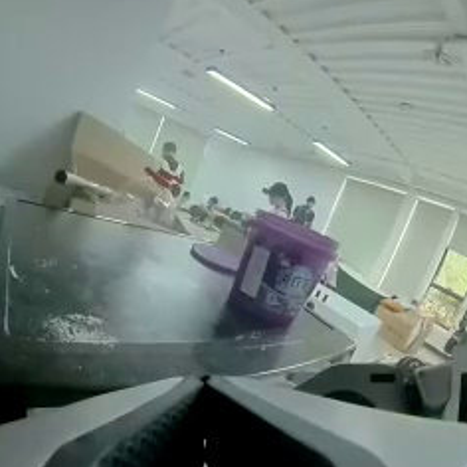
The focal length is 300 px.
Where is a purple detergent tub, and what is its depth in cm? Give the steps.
Location: (278, 268)
Opposite edges: (242, 258), (313, 288)
Apparent size = √((313 − 242)² + (288 − 258)²) = 77 px
Actual size ≈ 12.9 cm
Depth = focal length × actual size ÷ apparent size = 300 × 12.9 ÷ 77 = 50.3 cm
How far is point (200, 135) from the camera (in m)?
5.351
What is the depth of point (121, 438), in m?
0.068
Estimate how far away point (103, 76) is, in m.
1.401
